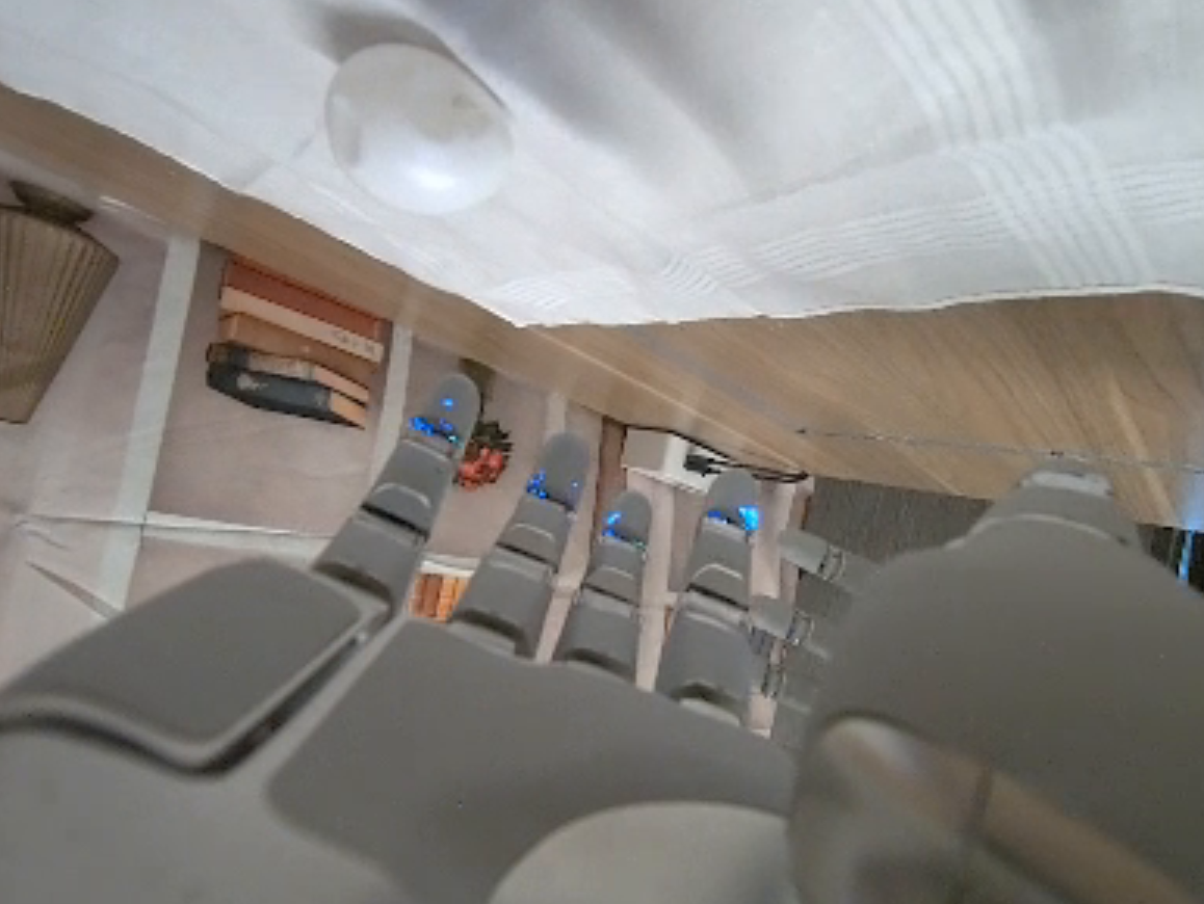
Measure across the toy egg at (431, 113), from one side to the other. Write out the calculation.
Real span ≈ 4.4 cm
Opposite edges: (360, 185), (470, 75)
Span in the image = √((470 - 360)² + (185 - 75)²) = 156 px
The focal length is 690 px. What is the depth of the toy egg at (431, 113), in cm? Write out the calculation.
Distance from the camera = focal length × real span / span in the image = 690 × 4.4 / 156 = 19.5 cm
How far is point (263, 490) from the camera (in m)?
0.52
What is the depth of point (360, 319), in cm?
56.5
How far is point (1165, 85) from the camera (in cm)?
14.7
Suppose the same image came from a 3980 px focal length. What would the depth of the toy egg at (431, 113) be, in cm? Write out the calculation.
Distance from the camera = focal length × real span / span in the image = 3980 × 4.4 / 156 = 112.3 cm
